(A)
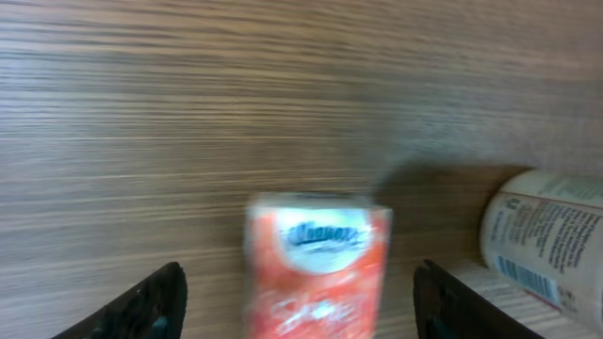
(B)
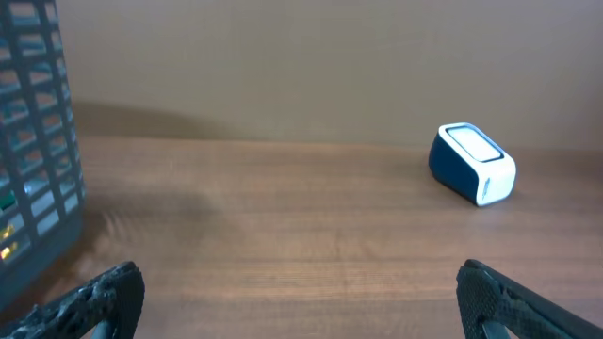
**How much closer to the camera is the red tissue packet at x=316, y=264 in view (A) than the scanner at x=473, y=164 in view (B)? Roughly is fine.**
336 mm

